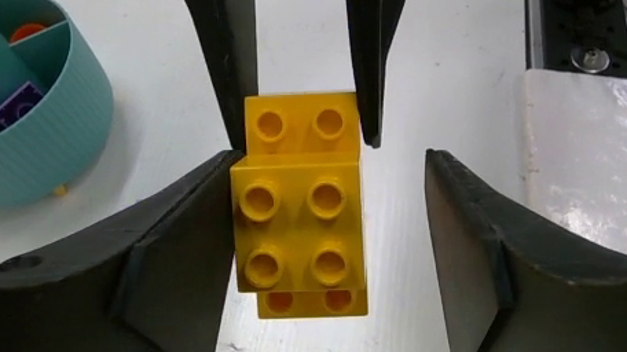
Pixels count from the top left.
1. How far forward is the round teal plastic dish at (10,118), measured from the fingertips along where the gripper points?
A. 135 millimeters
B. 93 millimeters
A
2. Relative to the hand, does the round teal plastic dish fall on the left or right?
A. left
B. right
A
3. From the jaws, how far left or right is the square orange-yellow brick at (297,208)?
7 millimeters to the left.
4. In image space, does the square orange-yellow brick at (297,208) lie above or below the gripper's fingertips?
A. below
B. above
A
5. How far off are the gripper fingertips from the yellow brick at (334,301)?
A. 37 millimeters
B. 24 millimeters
A
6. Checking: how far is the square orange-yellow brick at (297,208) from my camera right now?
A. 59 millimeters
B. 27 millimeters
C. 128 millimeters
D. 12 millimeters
C
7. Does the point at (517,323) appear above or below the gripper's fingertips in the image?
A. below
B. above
A
